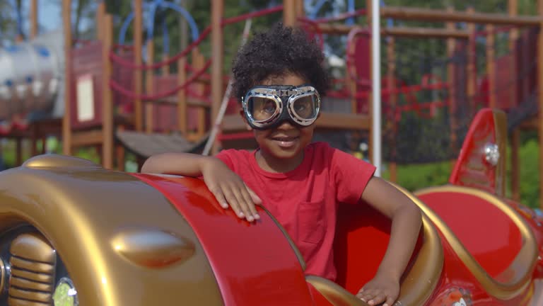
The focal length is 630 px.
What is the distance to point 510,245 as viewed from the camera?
2.15 metres

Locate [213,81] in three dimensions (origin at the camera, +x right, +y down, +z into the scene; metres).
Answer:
(-0.44, -0.54, 4.79)

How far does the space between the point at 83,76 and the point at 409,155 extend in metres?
3.26

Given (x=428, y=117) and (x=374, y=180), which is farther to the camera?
(x=428, y=117)

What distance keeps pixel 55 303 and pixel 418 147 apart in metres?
4.99

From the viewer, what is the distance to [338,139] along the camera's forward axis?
621cm

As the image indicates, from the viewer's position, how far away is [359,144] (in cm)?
666

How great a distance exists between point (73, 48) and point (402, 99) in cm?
474

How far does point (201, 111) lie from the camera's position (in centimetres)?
807

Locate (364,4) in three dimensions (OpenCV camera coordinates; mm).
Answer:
(1181, -1881, 8055)

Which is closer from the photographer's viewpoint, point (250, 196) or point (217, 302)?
point (217, 302)

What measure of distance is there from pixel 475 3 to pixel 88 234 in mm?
23386

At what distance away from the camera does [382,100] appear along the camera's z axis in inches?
245

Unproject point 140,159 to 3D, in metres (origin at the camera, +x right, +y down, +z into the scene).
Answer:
(-1.32, 0.07, 6.39)

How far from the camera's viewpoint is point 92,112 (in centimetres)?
612

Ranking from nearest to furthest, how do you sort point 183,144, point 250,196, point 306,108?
1. point 250,196
2. point 306,108
3. point 183,144

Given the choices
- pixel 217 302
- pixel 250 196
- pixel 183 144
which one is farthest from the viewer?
pixel 183 144

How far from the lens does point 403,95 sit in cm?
963

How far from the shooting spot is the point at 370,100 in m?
4.67

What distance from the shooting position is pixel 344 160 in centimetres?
172

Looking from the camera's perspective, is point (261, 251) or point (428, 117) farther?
point (428, 117)

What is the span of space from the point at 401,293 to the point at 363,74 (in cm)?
504

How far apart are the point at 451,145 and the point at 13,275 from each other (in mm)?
5079
